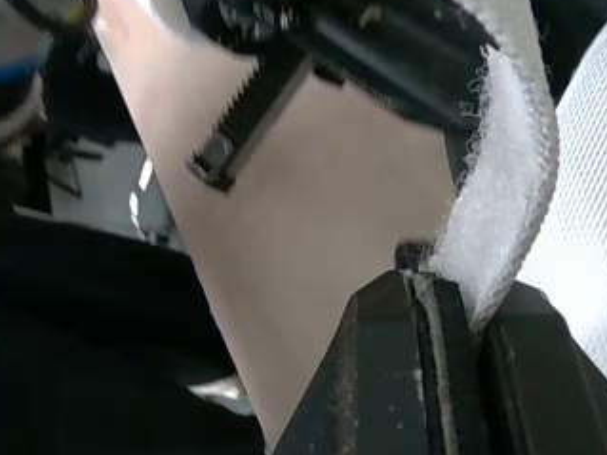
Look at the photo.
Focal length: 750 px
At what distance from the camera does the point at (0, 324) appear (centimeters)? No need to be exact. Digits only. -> 85
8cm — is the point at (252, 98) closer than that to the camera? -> no
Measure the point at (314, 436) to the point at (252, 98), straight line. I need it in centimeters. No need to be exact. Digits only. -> 14
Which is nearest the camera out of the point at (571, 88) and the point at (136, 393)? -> point at (571, 88)
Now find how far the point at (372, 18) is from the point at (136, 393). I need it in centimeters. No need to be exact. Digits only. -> 79
